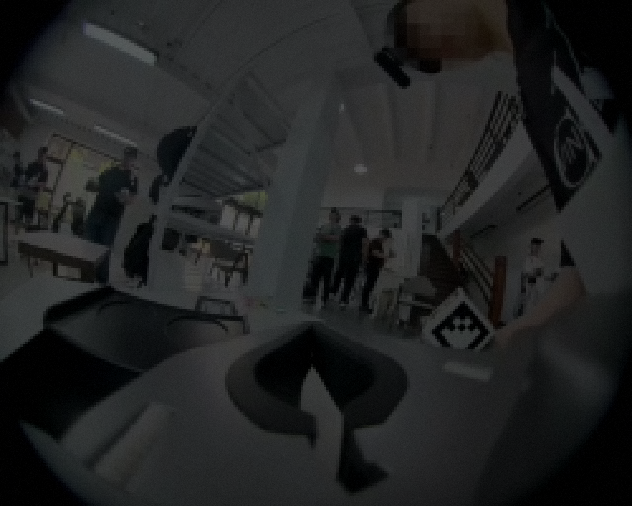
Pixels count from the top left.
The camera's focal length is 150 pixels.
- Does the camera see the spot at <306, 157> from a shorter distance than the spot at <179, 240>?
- Yes.
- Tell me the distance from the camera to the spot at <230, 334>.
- The depth is 0.18 metres.
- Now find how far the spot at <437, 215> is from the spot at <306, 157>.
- That's roughly 6.77 metres.
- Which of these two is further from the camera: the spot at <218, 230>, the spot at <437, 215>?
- It would be the spot at <437, 215>.
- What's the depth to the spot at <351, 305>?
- 2.75 metres.
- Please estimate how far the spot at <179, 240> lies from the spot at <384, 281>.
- Best guess: 3.31 metres.
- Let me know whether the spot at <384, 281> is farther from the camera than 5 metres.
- No.
